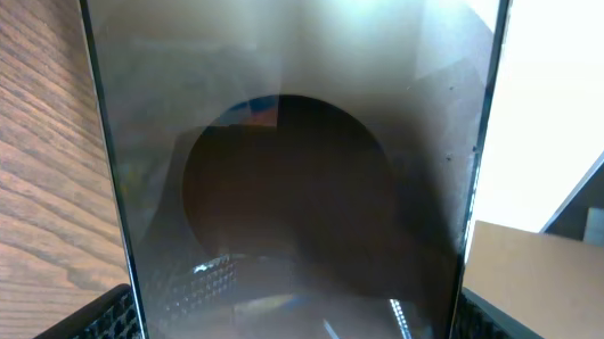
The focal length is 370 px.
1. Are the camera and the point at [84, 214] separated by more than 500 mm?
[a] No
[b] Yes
[a] No
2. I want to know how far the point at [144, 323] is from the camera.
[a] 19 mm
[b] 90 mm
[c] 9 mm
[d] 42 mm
[b] 90 mm
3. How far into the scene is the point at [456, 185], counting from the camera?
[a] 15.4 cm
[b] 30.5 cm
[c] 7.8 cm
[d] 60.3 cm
[c] 7.8 cm
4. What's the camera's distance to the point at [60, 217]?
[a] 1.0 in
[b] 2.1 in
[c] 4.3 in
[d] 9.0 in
[d] 9.0 in
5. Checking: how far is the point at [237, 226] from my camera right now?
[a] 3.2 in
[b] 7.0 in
[a] 3.2 in
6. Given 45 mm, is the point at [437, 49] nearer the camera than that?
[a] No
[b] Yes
[a] No
